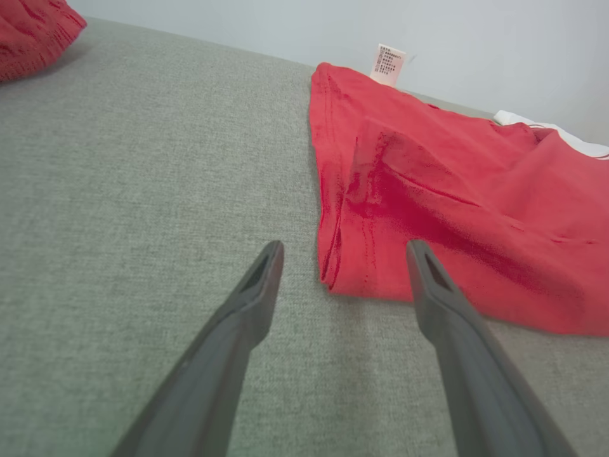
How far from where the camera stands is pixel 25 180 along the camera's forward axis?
149 mm

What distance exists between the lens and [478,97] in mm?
538

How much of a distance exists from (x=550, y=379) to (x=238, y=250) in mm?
164

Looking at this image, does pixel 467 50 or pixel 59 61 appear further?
pixel 467 50

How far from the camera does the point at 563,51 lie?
484mm

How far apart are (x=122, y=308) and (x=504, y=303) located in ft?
0.556

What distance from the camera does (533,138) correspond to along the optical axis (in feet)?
0.973

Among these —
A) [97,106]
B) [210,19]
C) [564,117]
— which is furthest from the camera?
[564,117]

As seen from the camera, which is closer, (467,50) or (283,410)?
(283,410)

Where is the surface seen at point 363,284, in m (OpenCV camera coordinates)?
(0.026, 0.025, 0.133)

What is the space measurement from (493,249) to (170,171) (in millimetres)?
167

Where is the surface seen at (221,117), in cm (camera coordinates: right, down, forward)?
(-5.3, -7.1, 20.9)

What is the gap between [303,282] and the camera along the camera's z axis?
0.139 metres

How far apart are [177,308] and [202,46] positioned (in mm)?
262

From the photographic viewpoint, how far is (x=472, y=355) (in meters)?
0.063

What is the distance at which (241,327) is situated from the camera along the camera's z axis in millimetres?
77

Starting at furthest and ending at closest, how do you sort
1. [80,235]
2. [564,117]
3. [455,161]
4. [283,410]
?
[564,117] > [455,161] > [80,235] > [283,410]

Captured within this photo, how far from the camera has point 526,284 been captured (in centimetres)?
14.2

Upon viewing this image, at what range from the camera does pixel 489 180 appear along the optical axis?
0.221 metres

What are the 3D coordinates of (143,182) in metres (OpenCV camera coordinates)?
(-0.077, -0.022, 0.159)

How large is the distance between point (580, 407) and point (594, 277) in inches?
2.79

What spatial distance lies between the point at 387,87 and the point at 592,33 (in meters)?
0.510

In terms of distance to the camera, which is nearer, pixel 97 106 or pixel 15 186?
pixel 15 186
